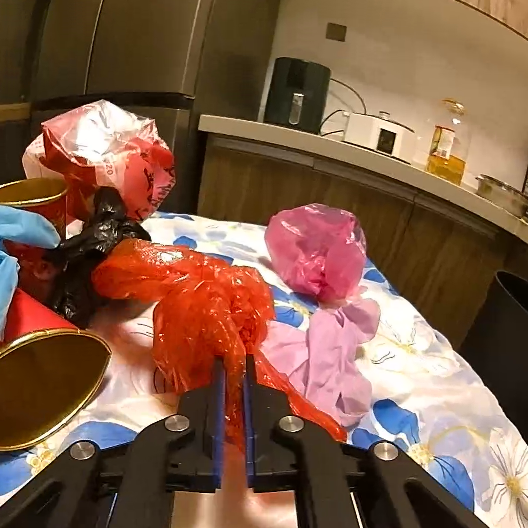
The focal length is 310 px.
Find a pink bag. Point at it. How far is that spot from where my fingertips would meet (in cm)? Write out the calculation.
Where the fingertips would meet: pixel (233, 369), depth ≈ 13.1 cm
Pink bag: pixel (315, 249), depth ≈ 27.2 cm
Ahead = object depth - fingertip depth = 27.2 - 13.1 = 14.1 cm
Right of the fingertips ≈ 7.5 cm
Down from the fingertips ≈ -7.2 cm
Distance = sqrt(ahead^2 + right^2 + down^2) = sqrt(14.1^2 + 7.5^2 + (-7.2)^2) = 17.5 cm
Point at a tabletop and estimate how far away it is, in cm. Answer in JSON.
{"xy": [463, 422], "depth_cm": 15.8}
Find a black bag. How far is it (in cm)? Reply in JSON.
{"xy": [92, 252], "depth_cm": 15.7}
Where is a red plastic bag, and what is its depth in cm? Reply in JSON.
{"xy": [208, 302], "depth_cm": 12.6}
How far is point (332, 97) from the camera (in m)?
1.059
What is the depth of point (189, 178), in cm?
84.6
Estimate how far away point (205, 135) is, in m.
0.824
